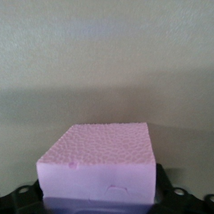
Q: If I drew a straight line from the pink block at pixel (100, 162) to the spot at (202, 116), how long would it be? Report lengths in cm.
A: 9.0 centimeters
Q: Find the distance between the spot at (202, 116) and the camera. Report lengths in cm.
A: 12.8 centimeters
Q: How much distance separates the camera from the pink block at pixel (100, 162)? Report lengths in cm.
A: 8.7 centimeters
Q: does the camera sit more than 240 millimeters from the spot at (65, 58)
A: Nope
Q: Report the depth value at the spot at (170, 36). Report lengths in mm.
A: 117 millimeters
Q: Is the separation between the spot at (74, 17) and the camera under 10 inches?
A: Yep
